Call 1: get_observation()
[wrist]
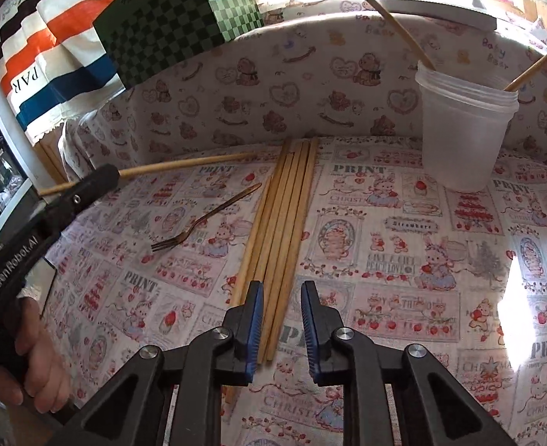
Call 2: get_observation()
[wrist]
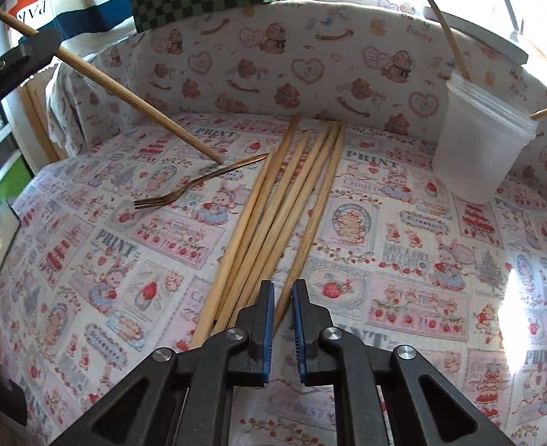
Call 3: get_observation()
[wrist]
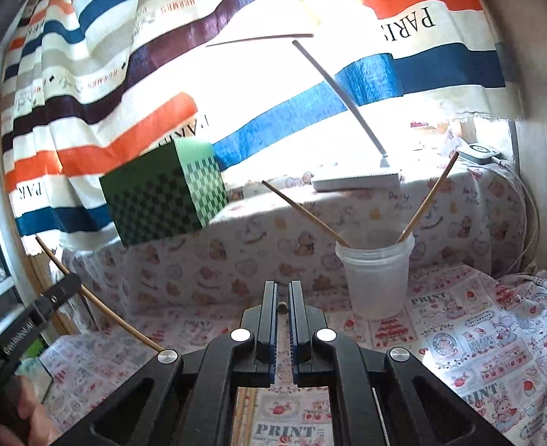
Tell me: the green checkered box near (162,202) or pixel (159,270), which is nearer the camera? The green checkered box near (162,202) is closest.
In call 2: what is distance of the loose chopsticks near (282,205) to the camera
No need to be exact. Looks like 7 in.
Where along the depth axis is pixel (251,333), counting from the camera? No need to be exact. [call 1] It's roughly 3 in from the lens.
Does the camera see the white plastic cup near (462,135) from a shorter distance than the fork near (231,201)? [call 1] yep
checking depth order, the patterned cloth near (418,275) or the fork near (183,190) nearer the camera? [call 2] The closer one is the patterned cloth.
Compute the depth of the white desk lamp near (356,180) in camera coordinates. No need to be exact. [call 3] 12 in, roughly.
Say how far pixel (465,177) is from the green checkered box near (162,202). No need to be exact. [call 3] Best guess: 18 in.
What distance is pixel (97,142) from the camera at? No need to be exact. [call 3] Around 15 in.
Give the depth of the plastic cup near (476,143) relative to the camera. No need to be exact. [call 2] 5 in, roughly.
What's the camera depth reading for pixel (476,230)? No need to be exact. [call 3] It's roughly 11 in from the lens.
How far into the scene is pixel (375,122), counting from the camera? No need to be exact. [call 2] Maybe 9 in.
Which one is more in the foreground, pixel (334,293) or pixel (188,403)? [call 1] That's pixel (188,403).
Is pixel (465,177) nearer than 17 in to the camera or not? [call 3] yep
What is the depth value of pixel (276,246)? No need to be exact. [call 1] The depth is 7 in.
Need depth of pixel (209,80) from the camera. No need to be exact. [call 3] That's 16 in.
